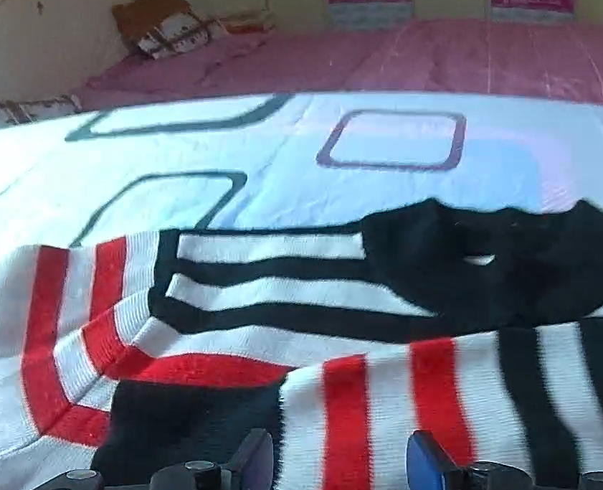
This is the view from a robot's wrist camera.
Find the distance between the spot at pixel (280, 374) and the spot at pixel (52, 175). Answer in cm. 36.0
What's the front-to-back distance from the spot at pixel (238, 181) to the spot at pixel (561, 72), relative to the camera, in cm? 81.4
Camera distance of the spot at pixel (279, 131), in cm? 45.6
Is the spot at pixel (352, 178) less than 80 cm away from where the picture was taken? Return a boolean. true
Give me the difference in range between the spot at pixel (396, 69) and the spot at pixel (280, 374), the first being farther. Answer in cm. 108.8
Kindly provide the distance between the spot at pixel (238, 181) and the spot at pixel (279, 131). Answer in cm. 8.6
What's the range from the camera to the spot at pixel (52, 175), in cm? 47.3
